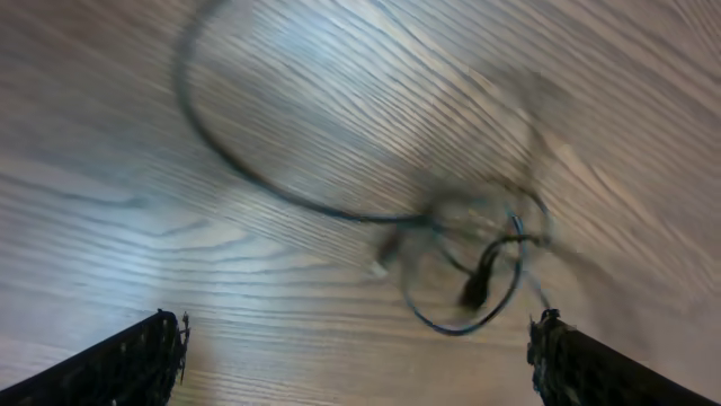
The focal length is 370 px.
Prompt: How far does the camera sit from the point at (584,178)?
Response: about 0.310 metres

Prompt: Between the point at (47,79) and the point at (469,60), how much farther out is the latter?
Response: about 0.059 metres

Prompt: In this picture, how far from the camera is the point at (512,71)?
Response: about 0.249 metres

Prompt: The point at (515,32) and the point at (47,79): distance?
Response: about 0.266 metres

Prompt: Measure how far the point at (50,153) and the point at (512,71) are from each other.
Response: about 0.280 metres

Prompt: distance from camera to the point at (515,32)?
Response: about 0.238 metres

